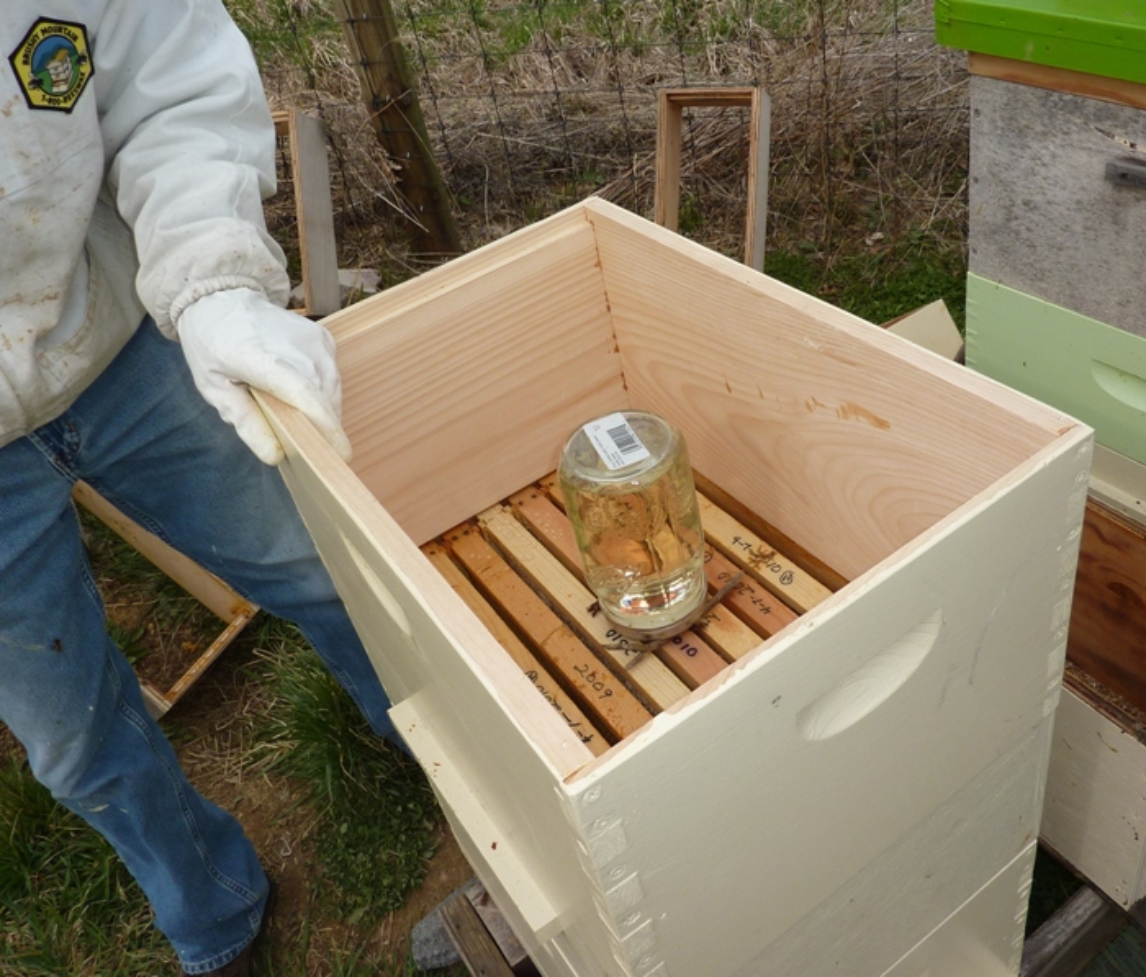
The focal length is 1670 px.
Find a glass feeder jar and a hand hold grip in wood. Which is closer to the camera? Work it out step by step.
Glass feeder jar: pixel (636, 521), depth ~ 125.6 cm
Hand hold grip in wood: pixel (870, 683), depth ~ 101.4 cm
Comparison: 101.4 < 125.6
Closer to the camera: hand hold grip in wood
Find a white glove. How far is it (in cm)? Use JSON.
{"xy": [262, 362], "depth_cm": 120.0}
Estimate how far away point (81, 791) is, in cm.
145.5
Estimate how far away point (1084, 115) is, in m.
1.163
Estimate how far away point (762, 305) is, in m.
1.208
